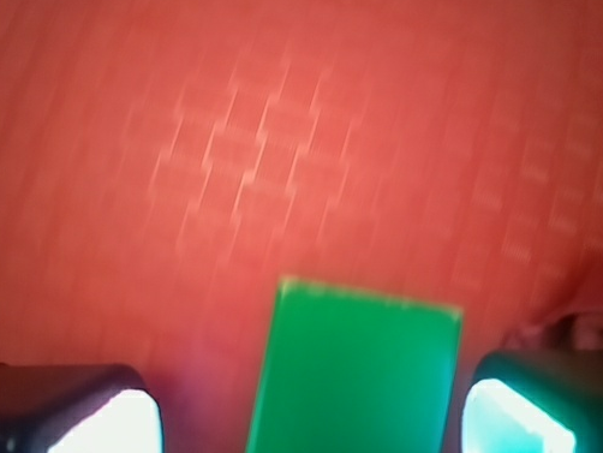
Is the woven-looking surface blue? No, it's red.
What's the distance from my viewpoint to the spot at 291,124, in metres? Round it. 0.09 m
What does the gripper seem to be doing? It seems to be lining up to grasp an object lying between its fingers.
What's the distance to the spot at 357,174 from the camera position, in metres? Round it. 0.09 m
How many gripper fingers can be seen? Two gripper fingers can be seen.
